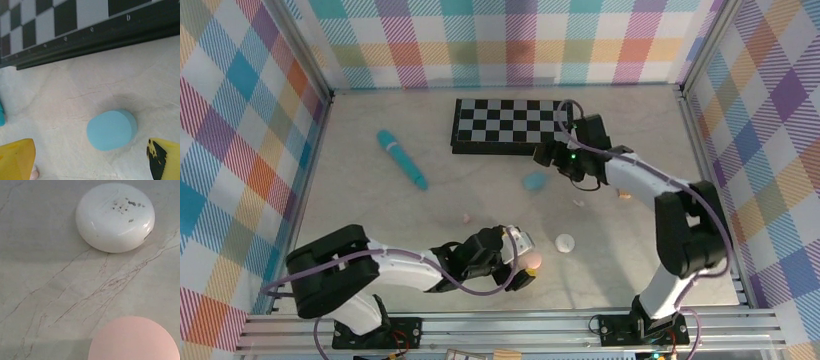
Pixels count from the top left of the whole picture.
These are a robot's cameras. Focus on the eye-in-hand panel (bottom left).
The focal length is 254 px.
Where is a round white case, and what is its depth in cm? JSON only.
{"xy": [115, 216], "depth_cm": 14.9}
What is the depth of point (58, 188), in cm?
18.9
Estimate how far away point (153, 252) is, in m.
0.161
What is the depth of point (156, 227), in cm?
16.9
